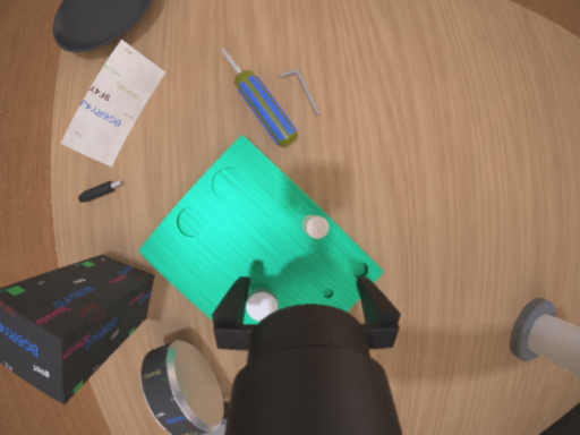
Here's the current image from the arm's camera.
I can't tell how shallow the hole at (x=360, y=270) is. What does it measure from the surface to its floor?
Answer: about 9mm
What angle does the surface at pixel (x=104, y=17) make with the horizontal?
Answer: about 0°
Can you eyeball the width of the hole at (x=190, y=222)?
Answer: about 25mm
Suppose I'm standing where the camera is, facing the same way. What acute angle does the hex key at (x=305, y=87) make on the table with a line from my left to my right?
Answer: about 66°
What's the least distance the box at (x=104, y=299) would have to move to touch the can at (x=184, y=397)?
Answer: about 20mm
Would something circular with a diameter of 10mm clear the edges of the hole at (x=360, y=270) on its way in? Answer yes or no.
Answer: yes
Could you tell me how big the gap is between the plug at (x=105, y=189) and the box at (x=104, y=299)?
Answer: about 51mm
